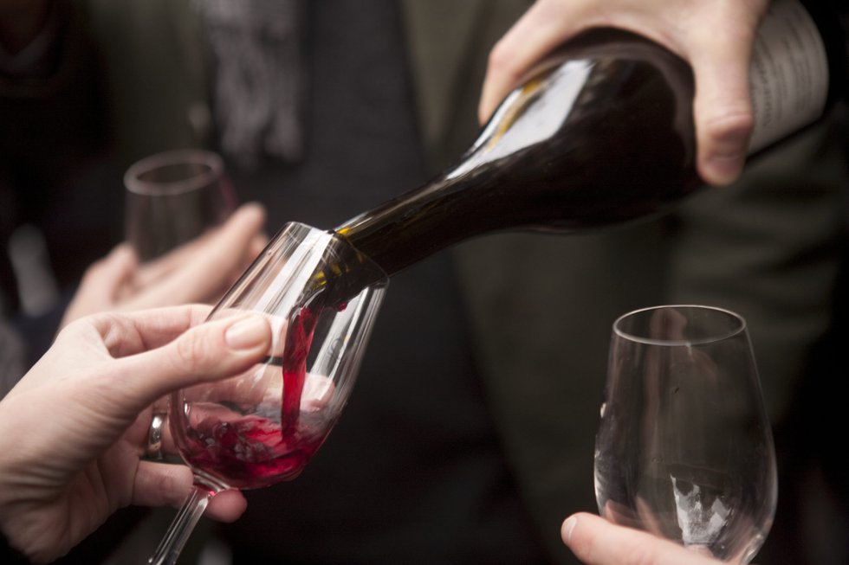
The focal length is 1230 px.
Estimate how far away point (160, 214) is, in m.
0.74
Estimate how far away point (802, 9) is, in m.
0.64
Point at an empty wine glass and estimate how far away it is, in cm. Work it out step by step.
Position in the image: (687, 432)
Endpoints: (664, 307), (709, 555)
Size in pixels = √((709 - 664)² + (555 - 307)²) = 252 px
Real size ≈ 10.5 cm
Depth = focal length · real size / size in pixels = 1230 · 10.5 / 252 = 51.2 cm
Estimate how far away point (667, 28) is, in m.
0.61
